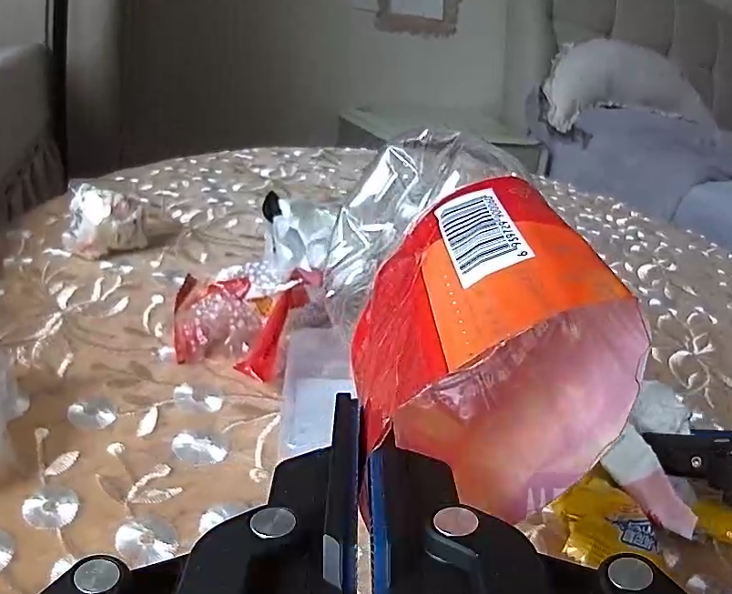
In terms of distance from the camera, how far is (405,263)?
0.126m

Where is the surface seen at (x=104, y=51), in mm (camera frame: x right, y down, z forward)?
(-436, -408, 798)

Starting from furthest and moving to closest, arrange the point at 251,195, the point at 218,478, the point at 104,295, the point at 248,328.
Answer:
1. the point at 251,195
2. the point at 104,295
3. the point at 248,328
4. the point at 218,478

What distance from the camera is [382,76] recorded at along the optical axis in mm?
1531

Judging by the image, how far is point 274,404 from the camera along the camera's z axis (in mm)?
263

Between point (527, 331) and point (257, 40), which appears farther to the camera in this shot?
point (257, 40)

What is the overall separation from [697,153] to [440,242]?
1410 millimetres

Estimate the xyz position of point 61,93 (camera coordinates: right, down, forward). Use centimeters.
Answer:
(-53.5, -35.6, 83.5)

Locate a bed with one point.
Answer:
(717, 145)

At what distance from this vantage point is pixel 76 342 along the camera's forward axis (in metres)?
0.282

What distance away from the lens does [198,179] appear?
1.760ft

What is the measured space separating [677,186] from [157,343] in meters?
1.172

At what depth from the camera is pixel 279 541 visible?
0.246 feet

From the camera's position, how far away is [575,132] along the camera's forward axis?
1.372 m

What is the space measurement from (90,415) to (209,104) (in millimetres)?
1305

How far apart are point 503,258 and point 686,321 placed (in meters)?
0.364

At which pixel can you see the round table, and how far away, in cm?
(135,399), 25.1 cm

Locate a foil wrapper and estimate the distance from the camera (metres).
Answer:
(107, 217), 0.353 metres

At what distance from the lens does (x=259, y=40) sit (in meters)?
1.349

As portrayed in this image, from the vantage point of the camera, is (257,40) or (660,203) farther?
(257,40)
